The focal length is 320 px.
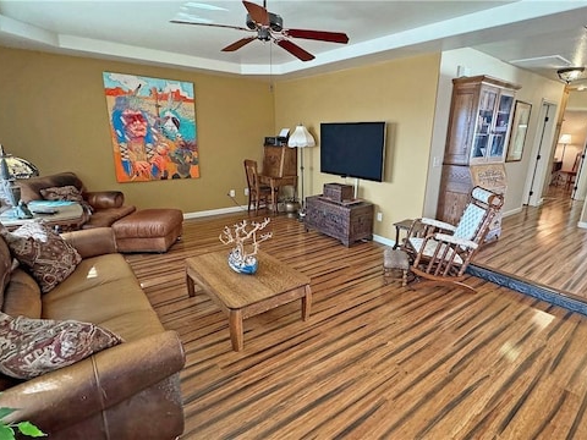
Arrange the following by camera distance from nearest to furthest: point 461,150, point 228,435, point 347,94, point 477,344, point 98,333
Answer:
point 98,333
point 228,435
point 477,344
point 461,150
point 347,94

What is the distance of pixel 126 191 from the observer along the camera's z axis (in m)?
5.17

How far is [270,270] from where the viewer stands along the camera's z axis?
102 inches

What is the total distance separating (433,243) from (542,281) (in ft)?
3.55

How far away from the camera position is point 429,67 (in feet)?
11.8

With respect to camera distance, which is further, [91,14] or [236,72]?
[236,72]

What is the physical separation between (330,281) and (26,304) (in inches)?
92.3

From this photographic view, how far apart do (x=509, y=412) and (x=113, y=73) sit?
5702mm

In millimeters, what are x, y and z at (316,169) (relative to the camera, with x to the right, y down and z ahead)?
(426, -893, 5644)

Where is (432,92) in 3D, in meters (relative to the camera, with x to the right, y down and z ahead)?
(1.63, -1.49, 3.63)

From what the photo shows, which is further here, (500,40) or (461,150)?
(461,150)

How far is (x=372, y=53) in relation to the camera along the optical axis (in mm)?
3777

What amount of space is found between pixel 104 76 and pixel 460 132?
4842mm

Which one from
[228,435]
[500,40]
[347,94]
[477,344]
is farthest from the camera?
[347,94]

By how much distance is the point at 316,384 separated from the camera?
1987 mm

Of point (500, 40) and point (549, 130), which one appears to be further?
point (549, 130)

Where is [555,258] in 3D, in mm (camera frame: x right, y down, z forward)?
(3118, 456, 3585)

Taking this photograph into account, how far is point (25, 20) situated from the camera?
3.51 meters

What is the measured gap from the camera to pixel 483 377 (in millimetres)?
1982

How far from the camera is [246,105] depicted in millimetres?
5980

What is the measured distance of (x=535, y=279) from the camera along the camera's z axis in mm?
3047

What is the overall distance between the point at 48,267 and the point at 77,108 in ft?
10.5

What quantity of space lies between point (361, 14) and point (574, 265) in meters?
3.53
